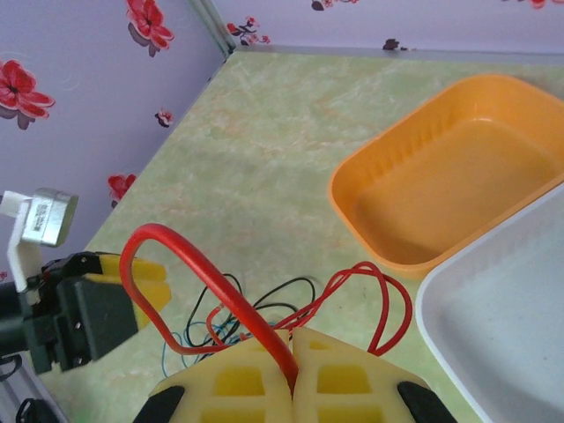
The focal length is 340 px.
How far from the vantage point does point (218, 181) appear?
573 millimetres

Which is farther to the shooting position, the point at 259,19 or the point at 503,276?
the point at 259,19

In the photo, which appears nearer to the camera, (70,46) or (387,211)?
(387,211)

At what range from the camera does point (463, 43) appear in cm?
51.3

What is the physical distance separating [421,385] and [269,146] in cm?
52.4

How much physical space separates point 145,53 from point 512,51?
642 millimetres

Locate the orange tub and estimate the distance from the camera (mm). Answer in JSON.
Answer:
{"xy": [441, 193], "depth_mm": 406}

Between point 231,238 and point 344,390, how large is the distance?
442 mm

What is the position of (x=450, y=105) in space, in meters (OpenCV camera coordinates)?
(0.201, -0.129, 0.412)

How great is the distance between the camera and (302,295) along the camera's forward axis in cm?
41.6

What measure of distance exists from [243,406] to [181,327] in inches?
17.41

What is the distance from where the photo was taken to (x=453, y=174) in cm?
41.2

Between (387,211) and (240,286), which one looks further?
(240,286)

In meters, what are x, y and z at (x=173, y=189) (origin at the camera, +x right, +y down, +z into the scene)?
(-0.197, -0.039, 0.609)

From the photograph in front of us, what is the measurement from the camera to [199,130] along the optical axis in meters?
0.66

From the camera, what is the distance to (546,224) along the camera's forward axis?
327mm

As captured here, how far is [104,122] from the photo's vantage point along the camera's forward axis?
2.180 ft

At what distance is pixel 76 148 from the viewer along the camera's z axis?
640 mm
